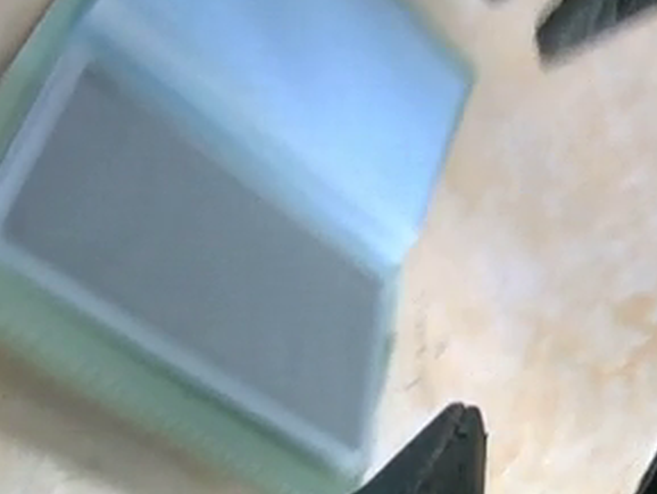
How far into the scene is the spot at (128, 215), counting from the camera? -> 8.2 inches
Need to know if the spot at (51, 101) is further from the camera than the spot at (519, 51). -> no
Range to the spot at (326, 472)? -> 8.4 inches
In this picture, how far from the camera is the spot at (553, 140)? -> 13.2 inches
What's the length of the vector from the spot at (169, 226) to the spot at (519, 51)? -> 6.5 inches
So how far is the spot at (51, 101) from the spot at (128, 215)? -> 1.0 inches
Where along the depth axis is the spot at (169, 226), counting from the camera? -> 8.4 inches
